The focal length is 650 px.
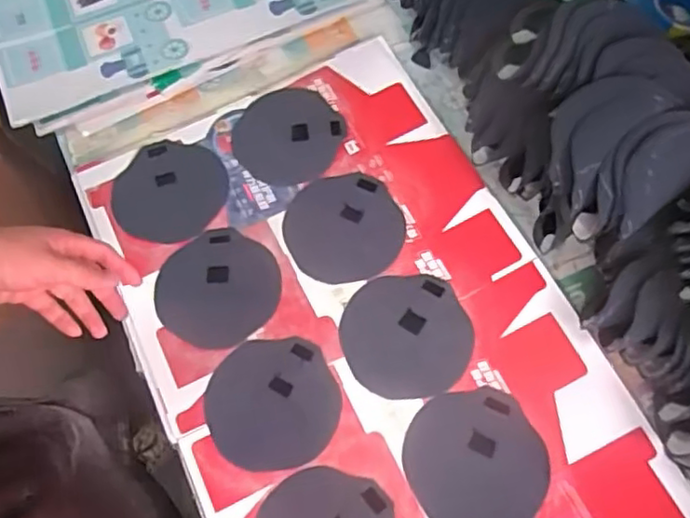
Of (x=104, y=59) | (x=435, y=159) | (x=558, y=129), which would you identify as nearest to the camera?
(x=558, y=129)

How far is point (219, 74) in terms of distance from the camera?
0.94 m

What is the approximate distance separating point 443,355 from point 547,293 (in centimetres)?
14.3

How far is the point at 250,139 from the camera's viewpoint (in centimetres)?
88.1

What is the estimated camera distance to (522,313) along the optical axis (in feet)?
2.47

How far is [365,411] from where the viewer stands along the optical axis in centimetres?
72.1

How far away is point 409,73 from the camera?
92.4 centimetres

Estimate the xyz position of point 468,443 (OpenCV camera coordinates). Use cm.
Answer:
(13.4, 20.0, 70.1)

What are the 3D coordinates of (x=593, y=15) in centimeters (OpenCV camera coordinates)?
(26.6, -26.0, 69.4)

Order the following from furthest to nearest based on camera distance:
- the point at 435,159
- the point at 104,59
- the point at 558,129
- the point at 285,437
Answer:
the point at 104,59 → the point at 435,159 → the point at 285,437 → the point at 558,129

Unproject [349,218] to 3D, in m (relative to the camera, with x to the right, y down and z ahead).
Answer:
(0.006, -0.051, 0.817)

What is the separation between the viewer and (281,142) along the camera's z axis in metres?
0.88

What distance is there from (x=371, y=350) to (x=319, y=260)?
131 mm

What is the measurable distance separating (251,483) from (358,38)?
0.63m

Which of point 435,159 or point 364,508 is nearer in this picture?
point 364,508

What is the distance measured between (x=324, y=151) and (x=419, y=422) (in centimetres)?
37.3

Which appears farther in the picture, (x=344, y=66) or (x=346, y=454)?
(x=344, y=66)

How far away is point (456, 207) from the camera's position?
81.2cm

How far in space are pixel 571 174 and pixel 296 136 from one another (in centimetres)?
38.5

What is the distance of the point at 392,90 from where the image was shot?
0.90m

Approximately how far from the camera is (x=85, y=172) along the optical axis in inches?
34.54

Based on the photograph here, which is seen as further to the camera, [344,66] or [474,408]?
[344,66]

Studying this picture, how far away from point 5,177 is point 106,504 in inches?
30.86
